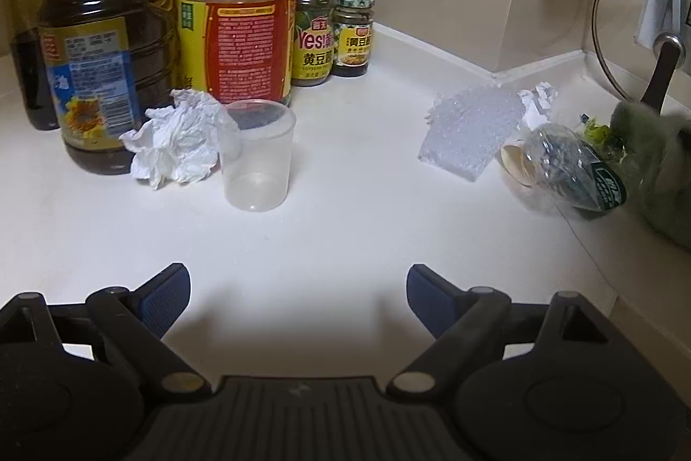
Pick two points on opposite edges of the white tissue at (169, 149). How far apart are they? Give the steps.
True span ≈ 8.4 cm
Endpoints: (139, 179), (218, 102)
Apparent span = √((218 - 139)² + (179 - 102)²) = 110 px
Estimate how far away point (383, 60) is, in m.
0.50
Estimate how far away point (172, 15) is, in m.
0.31
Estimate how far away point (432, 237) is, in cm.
27.2
